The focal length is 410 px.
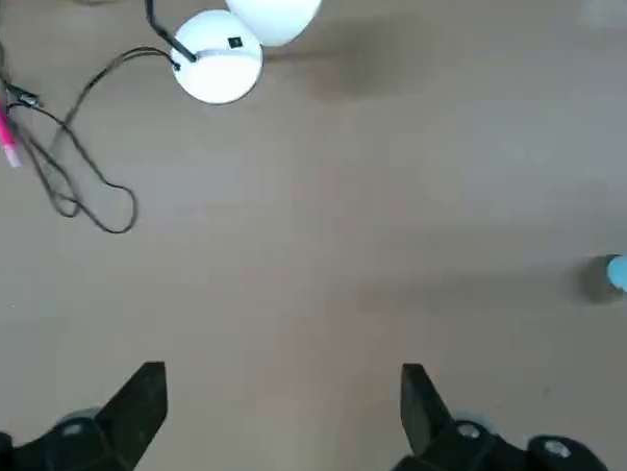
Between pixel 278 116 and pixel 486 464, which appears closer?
pixel 486 464

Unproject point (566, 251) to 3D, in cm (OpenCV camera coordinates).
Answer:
(40.3, 2.6, 64.5)

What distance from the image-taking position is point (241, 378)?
666 mm

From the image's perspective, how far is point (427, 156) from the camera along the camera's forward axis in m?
0.64

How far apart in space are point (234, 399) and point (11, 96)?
0.61 metres

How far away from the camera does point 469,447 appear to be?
0.09 m

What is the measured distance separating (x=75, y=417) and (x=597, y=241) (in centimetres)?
74.7

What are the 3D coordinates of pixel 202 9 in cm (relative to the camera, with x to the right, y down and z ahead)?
(-17.1, -34.8, 61.9)

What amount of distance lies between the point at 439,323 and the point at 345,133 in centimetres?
33.9

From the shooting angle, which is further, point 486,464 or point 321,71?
point 321,71

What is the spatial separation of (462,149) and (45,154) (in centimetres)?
66.4

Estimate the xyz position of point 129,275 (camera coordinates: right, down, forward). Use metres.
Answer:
(-0.301, 0.066, 0.655)

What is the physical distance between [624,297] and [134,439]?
2.525 ft

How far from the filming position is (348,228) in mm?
645

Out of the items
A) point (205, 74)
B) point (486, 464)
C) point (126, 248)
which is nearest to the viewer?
point (486, 464)

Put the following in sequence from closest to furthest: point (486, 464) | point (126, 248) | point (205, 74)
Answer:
point (486, 464), point (205, 74), point (126, 248)

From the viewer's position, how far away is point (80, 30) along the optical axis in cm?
62.4

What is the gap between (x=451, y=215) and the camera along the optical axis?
642 millimetres

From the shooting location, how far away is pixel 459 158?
635mm

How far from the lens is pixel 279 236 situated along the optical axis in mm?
647

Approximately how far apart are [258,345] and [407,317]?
0.25 m

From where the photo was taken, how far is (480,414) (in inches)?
26.26
